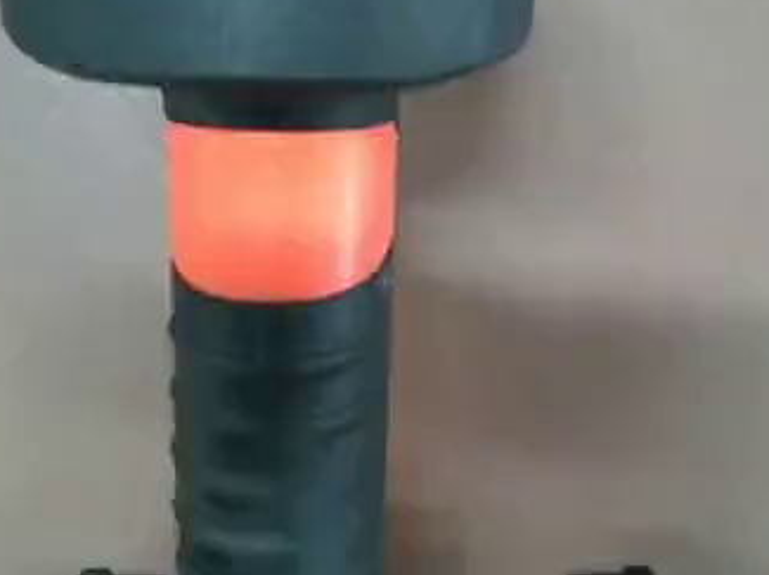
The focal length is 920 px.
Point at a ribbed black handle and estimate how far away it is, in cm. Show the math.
Pixel: (282, 386)
Edge pixels: (178, 519), (382, 519)
Apparent size = 382 - 178 = 204 px
True size ≈ 3.0 cm
Depth = focal length × true size / apparent size = 920 × 3.0 / 204 = 13.5 cm
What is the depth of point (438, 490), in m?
0.199
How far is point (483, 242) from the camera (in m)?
0.193
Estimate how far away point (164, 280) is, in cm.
19.4
